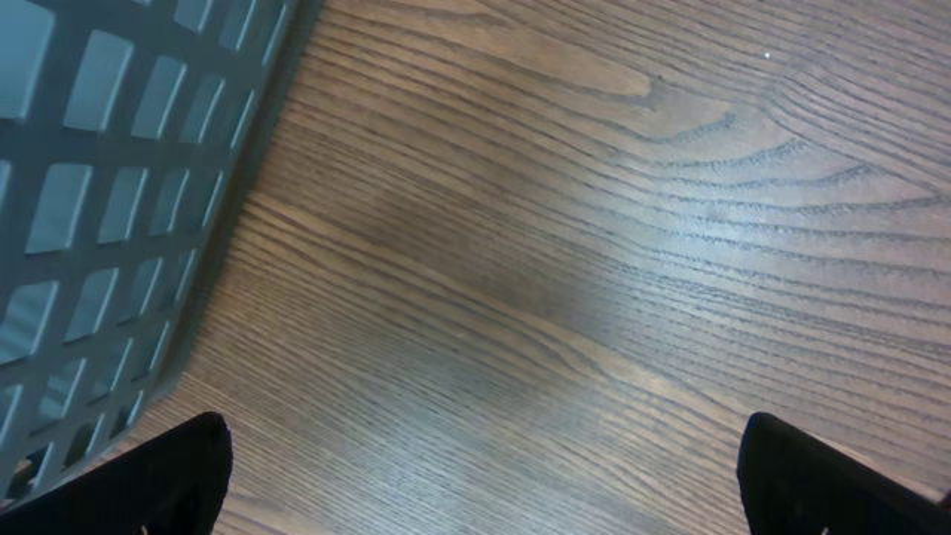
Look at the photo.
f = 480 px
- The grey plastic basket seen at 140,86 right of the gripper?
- no
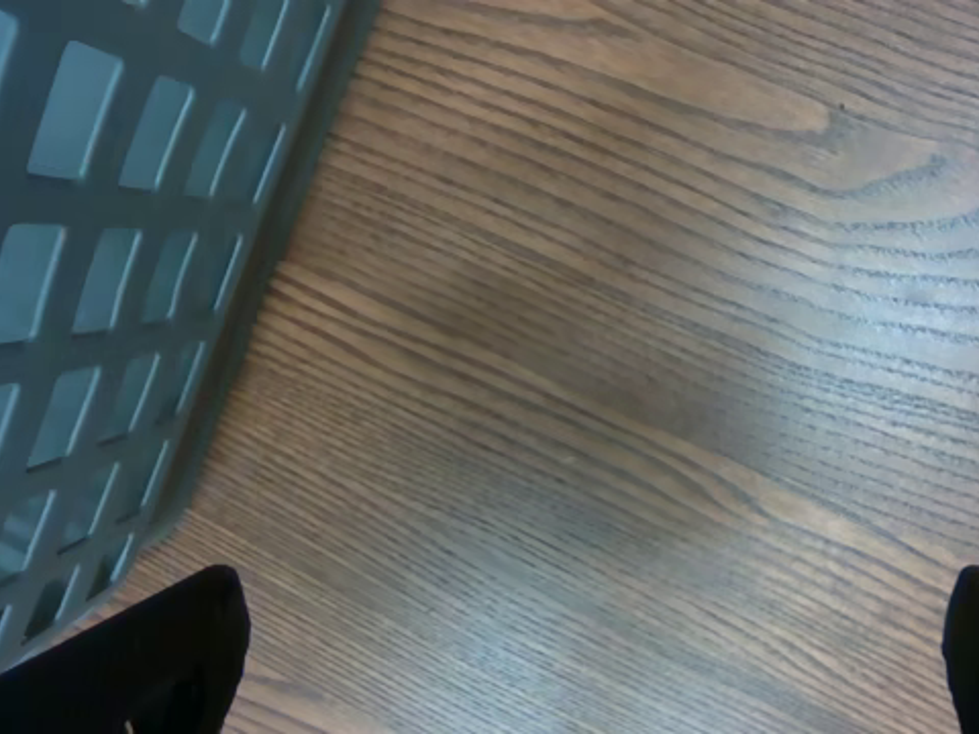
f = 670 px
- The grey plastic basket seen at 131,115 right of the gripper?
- no
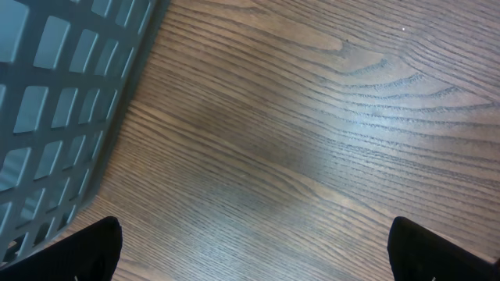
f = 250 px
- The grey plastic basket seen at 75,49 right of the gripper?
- no
